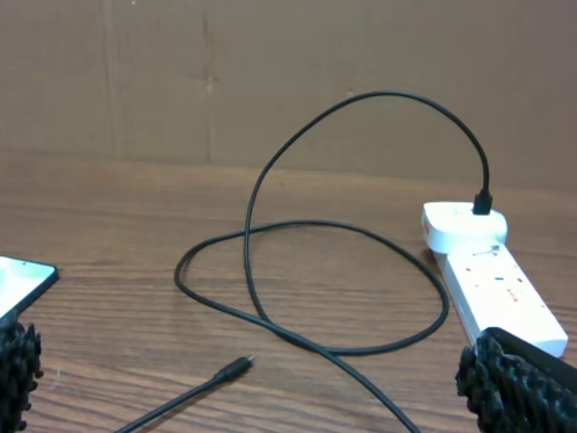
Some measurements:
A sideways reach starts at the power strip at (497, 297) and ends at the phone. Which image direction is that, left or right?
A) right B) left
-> B
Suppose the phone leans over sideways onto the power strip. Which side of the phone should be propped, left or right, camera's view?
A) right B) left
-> A
